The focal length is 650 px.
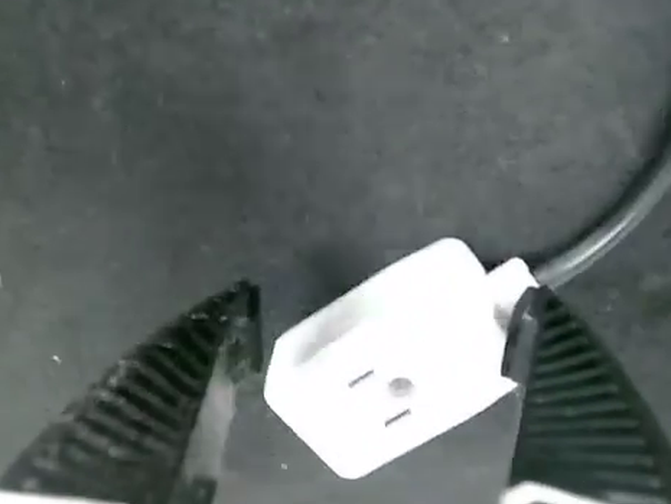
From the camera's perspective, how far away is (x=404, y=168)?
0.123 meters

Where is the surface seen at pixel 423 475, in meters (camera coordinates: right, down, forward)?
(0.023, 0.058, 0.176)

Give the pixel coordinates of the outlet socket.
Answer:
[396, 379]

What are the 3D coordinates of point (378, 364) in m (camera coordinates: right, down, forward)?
(0.009, 0.023, 0.135)

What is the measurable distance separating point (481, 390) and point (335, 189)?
0.052m

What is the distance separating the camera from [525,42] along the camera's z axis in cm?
10.8

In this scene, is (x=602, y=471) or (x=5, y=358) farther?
(x=5, y=358)

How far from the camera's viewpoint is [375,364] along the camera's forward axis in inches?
5.30

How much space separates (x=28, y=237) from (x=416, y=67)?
0.088m

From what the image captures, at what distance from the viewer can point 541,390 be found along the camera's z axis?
0.100 meters

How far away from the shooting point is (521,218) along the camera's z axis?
0.128 metres

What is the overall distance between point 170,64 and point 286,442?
0.102 m

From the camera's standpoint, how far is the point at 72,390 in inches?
6.51

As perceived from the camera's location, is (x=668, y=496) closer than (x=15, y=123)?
Yes

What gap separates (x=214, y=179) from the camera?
0.127 m

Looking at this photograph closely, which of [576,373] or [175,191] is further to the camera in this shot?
[175,191]

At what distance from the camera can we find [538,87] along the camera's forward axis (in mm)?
113

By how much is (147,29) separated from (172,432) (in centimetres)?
6.7
